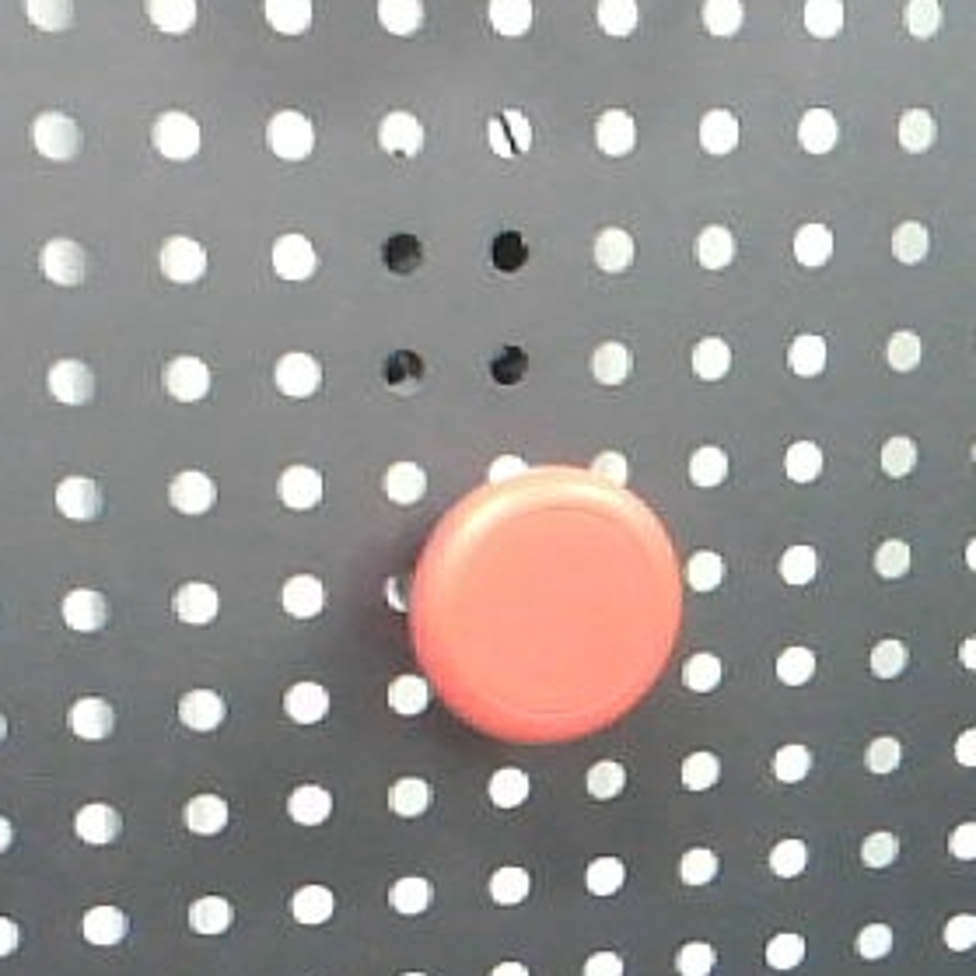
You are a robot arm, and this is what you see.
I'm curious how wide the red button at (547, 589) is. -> Probably around 3.9 cm.
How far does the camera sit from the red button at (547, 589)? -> Around 24.2 cm.
